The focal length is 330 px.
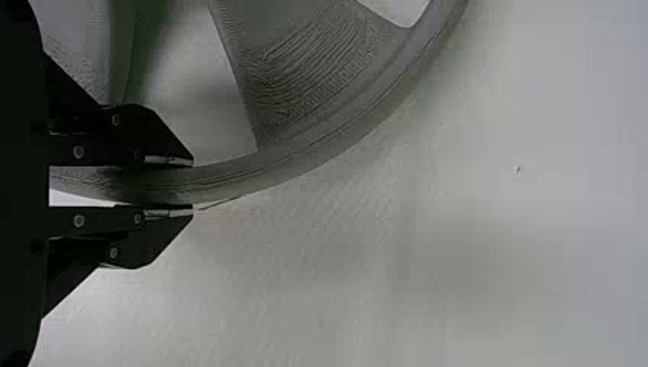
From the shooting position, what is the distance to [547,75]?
0.188 metres

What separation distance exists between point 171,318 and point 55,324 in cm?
6.4

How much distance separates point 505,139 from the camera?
0.187 metres

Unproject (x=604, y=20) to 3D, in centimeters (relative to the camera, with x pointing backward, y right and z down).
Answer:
(-18.8, 16.1, -9.6)

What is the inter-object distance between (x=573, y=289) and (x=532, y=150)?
0.084 metres

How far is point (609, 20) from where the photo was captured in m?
0.188

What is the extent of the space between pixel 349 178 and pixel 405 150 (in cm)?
3.6

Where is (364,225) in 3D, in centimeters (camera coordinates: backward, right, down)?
(-18.5, 2.2, 2.2)

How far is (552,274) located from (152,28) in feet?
0.861

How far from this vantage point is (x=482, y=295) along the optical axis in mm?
187

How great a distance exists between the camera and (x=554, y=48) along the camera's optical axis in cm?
18.8

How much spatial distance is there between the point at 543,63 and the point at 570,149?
0.170 ft

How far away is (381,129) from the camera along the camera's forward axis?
18.7 cm

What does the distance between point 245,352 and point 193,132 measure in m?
0.125

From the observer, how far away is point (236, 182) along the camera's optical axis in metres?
0.133

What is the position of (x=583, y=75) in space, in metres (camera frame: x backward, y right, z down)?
(-0.188, 0.148, -0.064)

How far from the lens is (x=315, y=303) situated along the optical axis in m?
0.185

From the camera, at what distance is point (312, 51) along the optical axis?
6.82 inches
